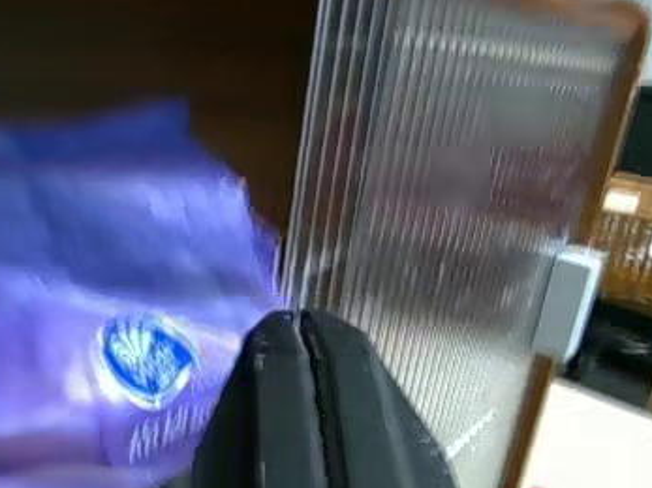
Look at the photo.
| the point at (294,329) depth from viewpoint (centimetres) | 9.5 |
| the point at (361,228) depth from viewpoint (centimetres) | 24.5 |
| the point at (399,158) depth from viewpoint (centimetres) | 24.7 |
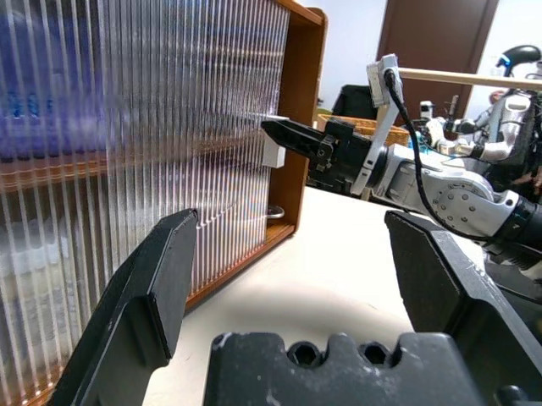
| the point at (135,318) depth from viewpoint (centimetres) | 6.6 |
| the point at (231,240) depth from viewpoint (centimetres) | 35.3 |
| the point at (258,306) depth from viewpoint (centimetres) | 34.7 |
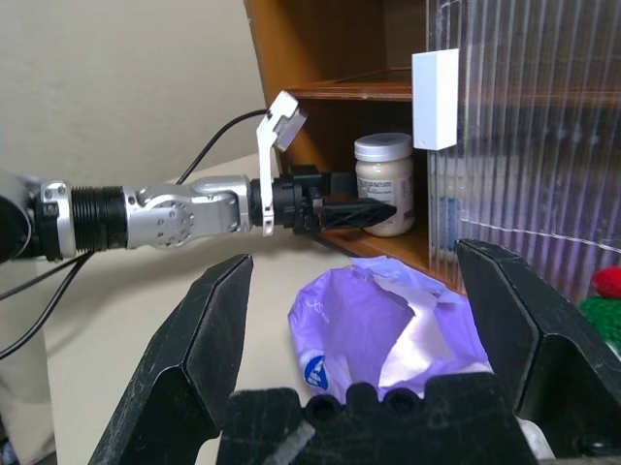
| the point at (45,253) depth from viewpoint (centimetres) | 27.6 |
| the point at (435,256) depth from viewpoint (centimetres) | 28.2 |
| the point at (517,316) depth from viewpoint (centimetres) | 7.4 |
